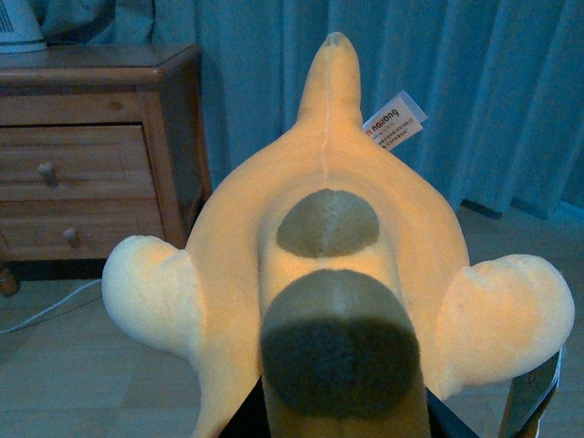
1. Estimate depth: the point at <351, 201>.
Close to 0.078 m.
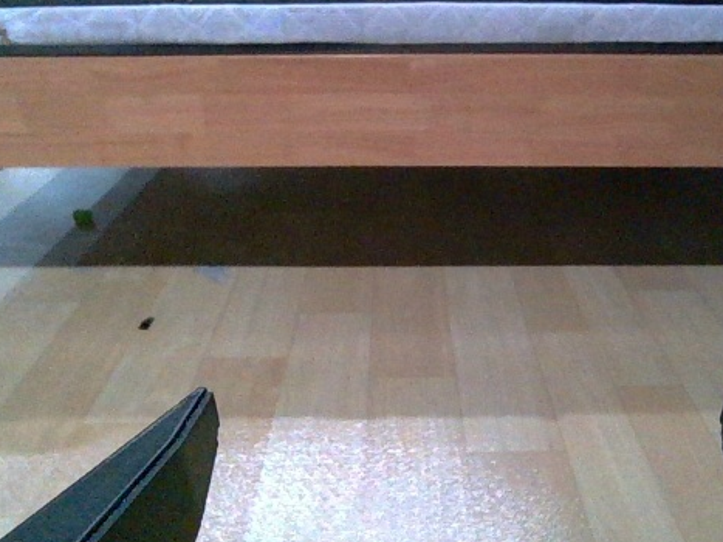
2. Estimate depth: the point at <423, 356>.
Close to 0.977 m.
